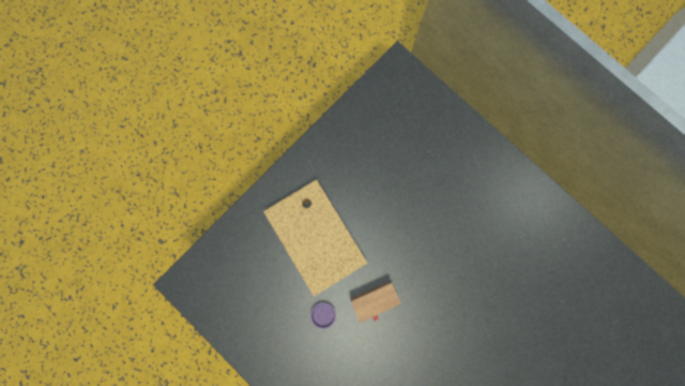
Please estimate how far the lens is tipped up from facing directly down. 8°
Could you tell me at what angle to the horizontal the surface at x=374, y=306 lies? 0°
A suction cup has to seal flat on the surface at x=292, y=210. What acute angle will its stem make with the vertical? 0°
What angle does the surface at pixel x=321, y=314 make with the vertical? 90°
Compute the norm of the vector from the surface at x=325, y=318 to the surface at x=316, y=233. 7 in
